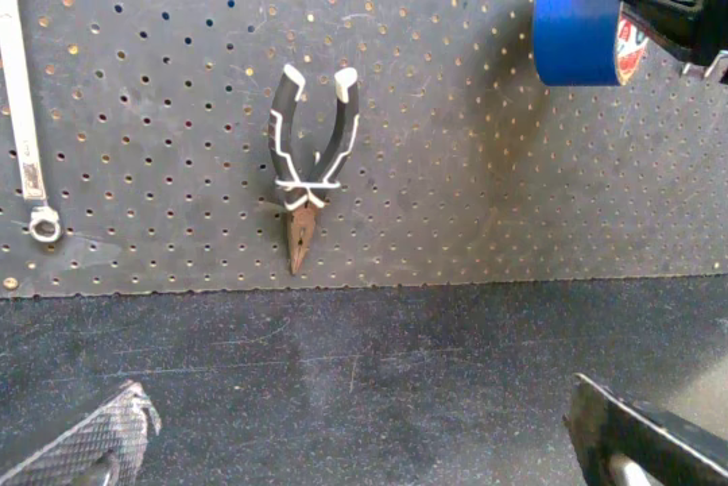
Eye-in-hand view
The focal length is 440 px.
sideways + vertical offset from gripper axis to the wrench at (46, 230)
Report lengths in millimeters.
In gripper coordinates, pointing the fingers straight at the wrench at (46, 230) calls for a shift of 216 mm to the left and 48 mm down.
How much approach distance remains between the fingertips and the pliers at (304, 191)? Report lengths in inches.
Approx. 8.7 in.
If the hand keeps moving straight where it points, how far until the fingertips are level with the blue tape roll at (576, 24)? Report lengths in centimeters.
24.5 cm along the approach axis.
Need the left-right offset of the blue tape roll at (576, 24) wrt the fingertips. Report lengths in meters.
Close to 0.129 m to the right.
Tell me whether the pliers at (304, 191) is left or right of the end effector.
Left!
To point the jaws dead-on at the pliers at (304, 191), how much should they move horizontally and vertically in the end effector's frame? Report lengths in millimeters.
The alignment correction needed for the pliers at (304, 191) in the gripper's own frame is 45 mm to the left and 31 mm down.
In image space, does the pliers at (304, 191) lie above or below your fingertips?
In the picture, the pliers at (304, 191) is above the fingertips.
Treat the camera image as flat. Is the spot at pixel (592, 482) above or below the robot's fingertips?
In the camera image, the spot at pixel (592, 482) is below the robot's fingertips.
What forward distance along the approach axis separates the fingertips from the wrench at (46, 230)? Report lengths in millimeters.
The wrench at (46, 230): 183 mm.
